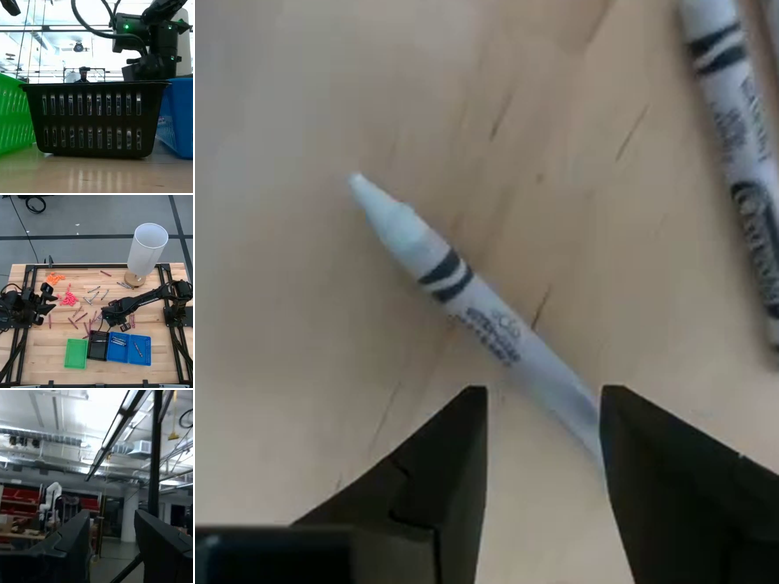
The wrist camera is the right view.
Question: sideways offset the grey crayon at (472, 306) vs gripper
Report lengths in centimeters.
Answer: 1.5 cm left

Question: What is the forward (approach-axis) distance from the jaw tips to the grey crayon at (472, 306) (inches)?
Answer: 0.2 in

